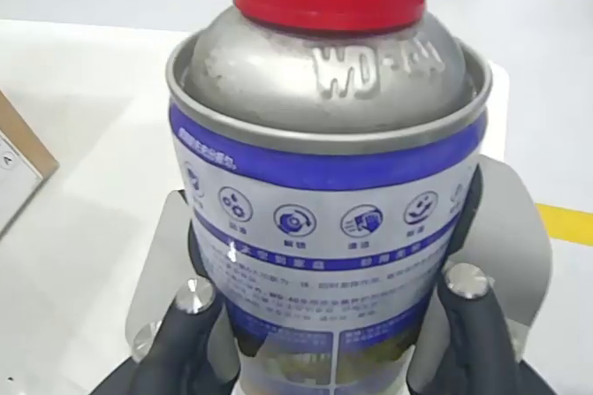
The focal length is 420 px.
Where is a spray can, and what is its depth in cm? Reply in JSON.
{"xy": [329, 110], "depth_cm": 6.3}
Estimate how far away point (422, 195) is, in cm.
7.1
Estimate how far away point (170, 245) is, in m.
0.100
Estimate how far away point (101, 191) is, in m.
0.315
